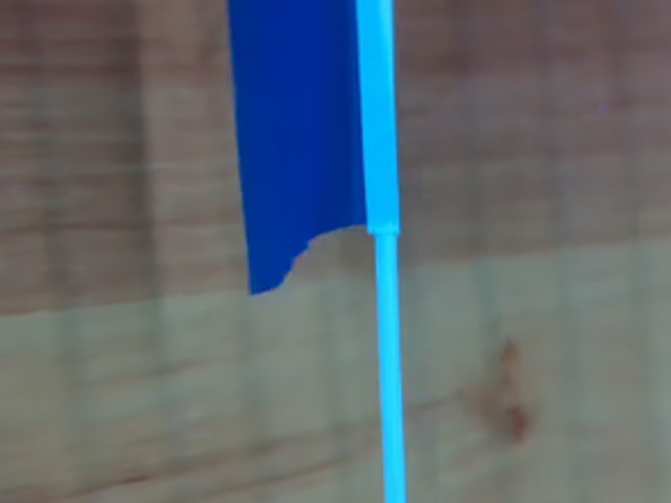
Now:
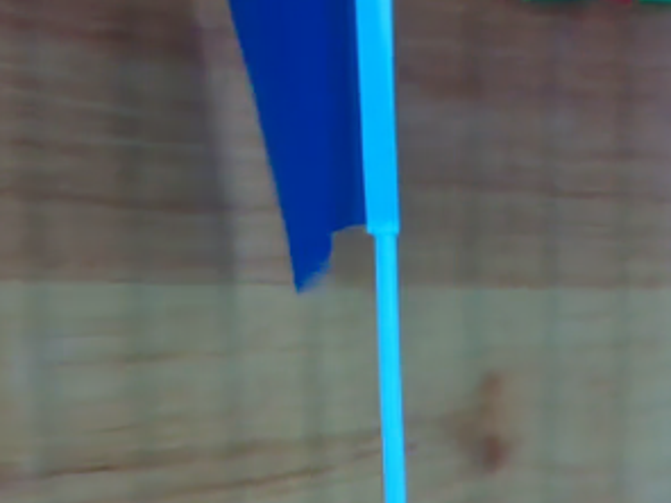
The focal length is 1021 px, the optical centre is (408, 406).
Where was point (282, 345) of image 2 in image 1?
[294, 341]
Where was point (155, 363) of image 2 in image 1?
[175, 373]
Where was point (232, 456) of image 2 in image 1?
[259, 454]
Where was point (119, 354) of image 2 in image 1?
[140, 368]
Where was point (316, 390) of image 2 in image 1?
[333, 382]
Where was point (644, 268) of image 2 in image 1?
[650, 221]
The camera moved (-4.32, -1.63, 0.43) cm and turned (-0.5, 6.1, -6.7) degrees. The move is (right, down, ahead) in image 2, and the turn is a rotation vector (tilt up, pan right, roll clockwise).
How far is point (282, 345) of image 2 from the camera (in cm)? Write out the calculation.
In image 1: (294, 341)
Lens distortion: small
Without the rotation = (294, 341) rotated by (0.5, -6.1, 6.7) degrees = (191, 311)
Parallax in x = 191 − 282 = -91 px
Pixels from centre = 191 − 408 = -217 px
Depth = (focal length × move right − pixels from centre × move ahead) ÷ parallax = (1021 × (-4.32) − (-217) × 0.43) ÷ (-91) = (-4410.72 − (-93.31)) ÷ (-91) = -4317.41 ÷ (-91) = 47.4 cm
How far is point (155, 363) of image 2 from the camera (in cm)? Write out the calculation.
In image 1: (175, 373)
Lens distortion: small
Without the rotation = (175, 373) rotated by (0.5, -6.1, 6.7) degrees = (64, 329)
Parallax in x = 64 − 155 = -91 px
Pixels from centre = 64 − 408 = -344 px
Depth = (focal length × move right − pixels from centre × move ahead) ÷ parallax = (1021 × (-4.32) − (-344) × 0.43) ÷ (-91) = (-4410.72 − (-147.92)) ÷ (-91) = -4262.8 ÷ (-91) = 46.8 cm
